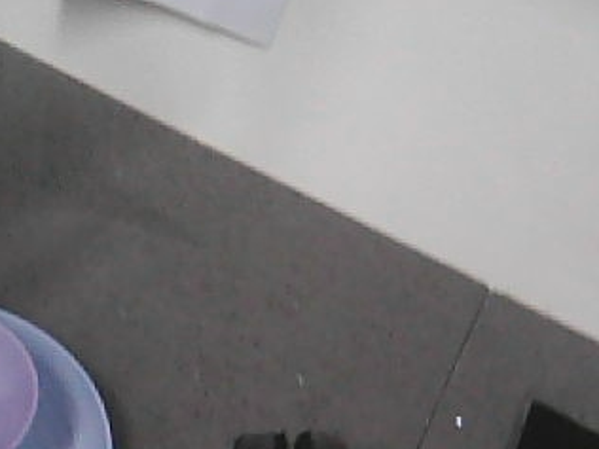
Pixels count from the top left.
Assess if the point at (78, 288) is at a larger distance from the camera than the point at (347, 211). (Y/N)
N.
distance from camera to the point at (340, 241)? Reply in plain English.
The depth at the point at (340, 241) is 75.4 centimeters.
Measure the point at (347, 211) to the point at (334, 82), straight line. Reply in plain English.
The distance separating the point at (347, 211) and the point at (334, 82) is roughly 11.2 centimeters.
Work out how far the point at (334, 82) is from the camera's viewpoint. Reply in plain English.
The point at (334, 82) lies at roughly 74.9 centimeters from the camera.
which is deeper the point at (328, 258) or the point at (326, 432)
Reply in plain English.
Depth comparison of the point at (328, 258) and the point at (326, 432): the farther is the point at (328, 258).
